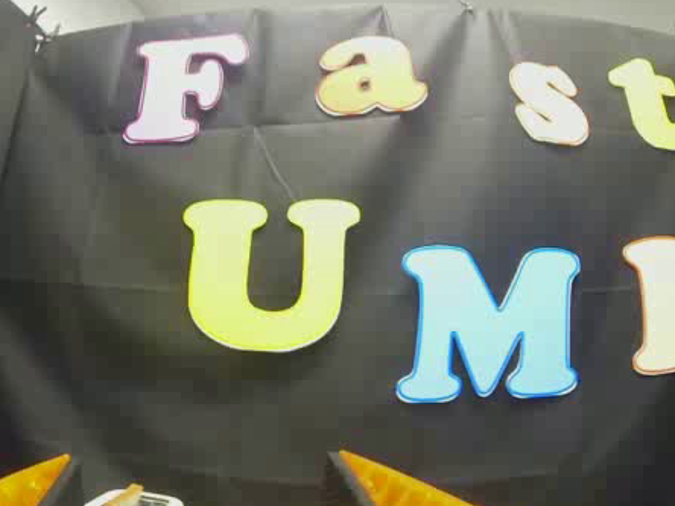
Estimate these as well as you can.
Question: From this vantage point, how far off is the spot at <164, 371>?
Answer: Looks like 81 cm.

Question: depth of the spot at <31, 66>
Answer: About 106 cm from the camera.

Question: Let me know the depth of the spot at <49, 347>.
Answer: About 81 cm from the camera.

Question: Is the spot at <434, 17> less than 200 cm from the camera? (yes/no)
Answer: Yes

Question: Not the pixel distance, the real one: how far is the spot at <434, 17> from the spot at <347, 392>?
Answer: Somewhere around 101 cm.

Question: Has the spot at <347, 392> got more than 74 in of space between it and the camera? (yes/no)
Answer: No

